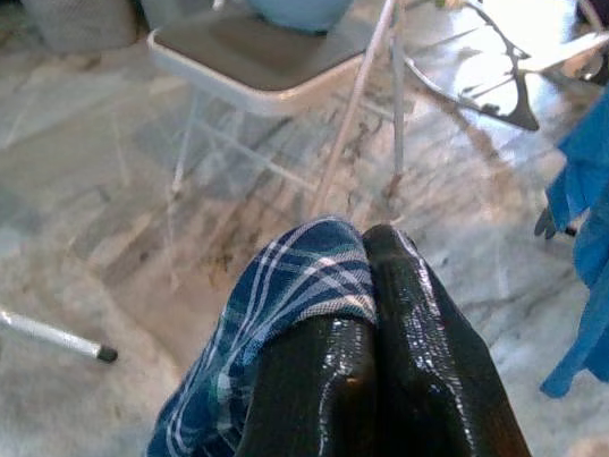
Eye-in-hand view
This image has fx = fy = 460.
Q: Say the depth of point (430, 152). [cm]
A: About 124.5cm
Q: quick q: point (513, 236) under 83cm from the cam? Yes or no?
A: No
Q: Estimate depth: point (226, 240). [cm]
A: About 105.1cm
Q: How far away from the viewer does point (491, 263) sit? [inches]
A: About 39.2in
